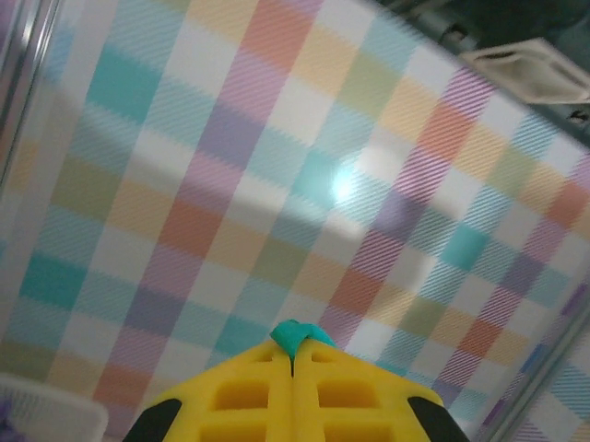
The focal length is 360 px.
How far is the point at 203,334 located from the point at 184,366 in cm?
8.0

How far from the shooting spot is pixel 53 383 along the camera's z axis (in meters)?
0.666

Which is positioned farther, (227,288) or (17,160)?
(227,288)

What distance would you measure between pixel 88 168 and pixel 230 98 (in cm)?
25.1

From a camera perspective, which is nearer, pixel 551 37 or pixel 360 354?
pixel 360 354

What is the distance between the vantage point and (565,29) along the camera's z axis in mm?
2674

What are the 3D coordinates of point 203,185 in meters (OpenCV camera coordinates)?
(-0.146, -0.062, 0.611)

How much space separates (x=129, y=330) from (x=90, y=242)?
0.180m

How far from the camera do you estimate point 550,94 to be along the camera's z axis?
3.101m

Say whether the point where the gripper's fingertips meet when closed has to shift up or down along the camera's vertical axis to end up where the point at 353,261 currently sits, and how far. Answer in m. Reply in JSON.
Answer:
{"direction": "down", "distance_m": 0.041}

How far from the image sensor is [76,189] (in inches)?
22.61

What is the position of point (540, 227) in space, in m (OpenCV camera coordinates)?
(0.539, 0.012, 0.770)

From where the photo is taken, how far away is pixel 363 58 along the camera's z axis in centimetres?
59.6

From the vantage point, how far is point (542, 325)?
33.91 inches

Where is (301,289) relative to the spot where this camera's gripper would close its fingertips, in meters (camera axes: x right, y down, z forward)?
(0.023, 0.096, 0.614)

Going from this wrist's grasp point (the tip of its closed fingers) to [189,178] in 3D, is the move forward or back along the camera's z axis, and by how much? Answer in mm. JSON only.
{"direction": "forward", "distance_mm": 510}

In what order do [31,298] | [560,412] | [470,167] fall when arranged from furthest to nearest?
[560,412] > [470,167] > [31,298]

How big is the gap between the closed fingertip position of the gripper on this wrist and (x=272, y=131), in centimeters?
54.6

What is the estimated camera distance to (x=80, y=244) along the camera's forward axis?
0.601 metres

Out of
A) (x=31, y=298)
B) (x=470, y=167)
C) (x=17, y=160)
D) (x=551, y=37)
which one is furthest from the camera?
(x=551, y=37)

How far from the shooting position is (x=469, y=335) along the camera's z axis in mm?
827

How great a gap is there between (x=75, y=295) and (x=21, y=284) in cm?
8.4

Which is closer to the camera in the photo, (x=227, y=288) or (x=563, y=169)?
(x=227, y=288)

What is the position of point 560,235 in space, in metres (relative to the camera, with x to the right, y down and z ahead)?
(0.596, 0.029, 0.787)

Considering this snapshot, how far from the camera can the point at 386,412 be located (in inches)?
2.33

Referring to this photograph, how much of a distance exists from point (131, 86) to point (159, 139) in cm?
8.7

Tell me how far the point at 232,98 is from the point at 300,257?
1.008 ft
